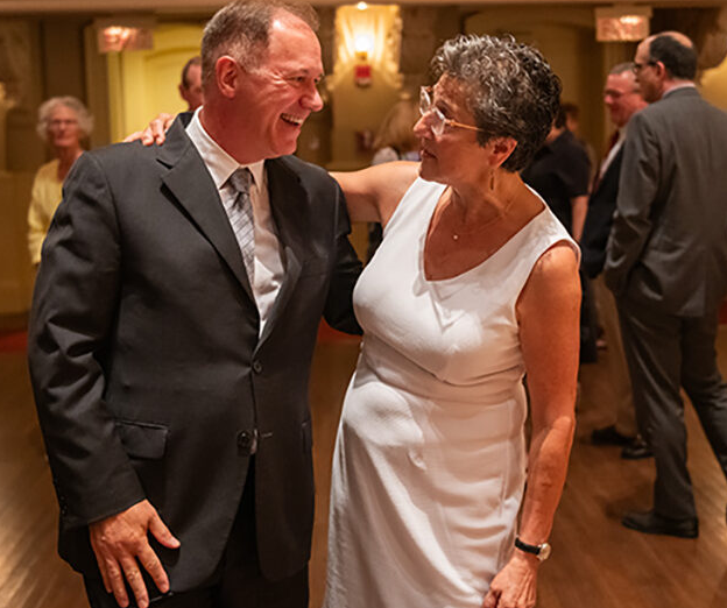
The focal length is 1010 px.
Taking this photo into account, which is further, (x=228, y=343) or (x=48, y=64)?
(x=48, y=64)

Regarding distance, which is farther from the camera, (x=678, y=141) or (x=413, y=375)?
(x=678, y=141)

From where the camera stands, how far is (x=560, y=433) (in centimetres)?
192

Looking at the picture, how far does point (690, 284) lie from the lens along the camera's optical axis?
4.01 metres

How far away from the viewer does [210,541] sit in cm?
187

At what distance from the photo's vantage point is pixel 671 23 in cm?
1039

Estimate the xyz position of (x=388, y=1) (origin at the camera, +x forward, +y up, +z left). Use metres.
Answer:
(7.02, 2.10, -0.17)

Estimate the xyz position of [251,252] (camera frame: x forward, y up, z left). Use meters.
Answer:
(1.91, 0.10, 0.21)

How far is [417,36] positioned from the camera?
9764 mm

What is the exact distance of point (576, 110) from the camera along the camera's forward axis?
8936 mm

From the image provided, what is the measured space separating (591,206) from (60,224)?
360 centimetres

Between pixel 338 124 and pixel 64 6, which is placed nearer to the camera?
pixel 64 6

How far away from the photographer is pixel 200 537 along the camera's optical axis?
187 centimetres

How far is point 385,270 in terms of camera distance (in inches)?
81.3

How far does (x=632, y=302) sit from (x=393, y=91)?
7336 mm

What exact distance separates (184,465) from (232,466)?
9 centimetres

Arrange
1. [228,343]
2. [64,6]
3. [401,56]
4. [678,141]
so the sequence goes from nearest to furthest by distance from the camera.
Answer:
[228,343] → [678,141] → [64,6] → [401,56]

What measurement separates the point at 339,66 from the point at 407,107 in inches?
218

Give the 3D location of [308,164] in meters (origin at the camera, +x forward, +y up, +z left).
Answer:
(2.12, 0.29, 0.12)

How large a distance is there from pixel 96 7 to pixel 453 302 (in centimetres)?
579

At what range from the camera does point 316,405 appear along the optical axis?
6132mm

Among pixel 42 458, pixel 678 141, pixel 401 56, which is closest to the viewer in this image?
pixel 678 141

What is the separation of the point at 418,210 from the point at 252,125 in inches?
17.6
